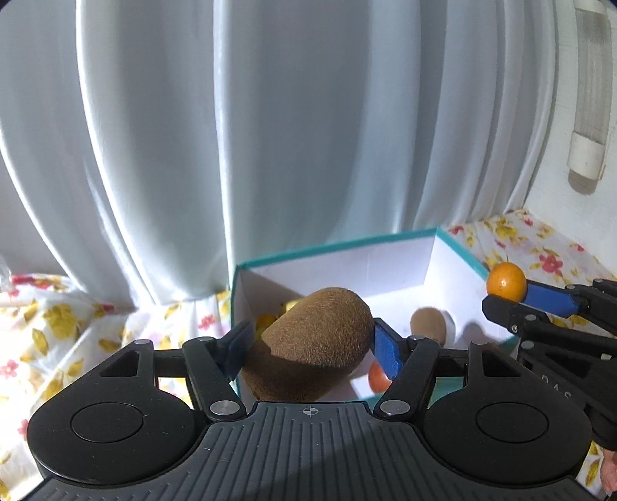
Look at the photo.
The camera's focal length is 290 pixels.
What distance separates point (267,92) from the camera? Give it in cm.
30.3 cm
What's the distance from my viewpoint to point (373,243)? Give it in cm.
37.8 cm
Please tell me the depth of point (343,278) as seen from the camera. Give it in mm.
402 mm
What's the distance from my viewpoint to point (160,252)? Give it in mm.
376 mm
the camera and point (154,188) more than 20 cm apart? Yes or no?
Yes
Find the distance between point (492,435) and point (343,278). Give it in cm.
35.8 cm
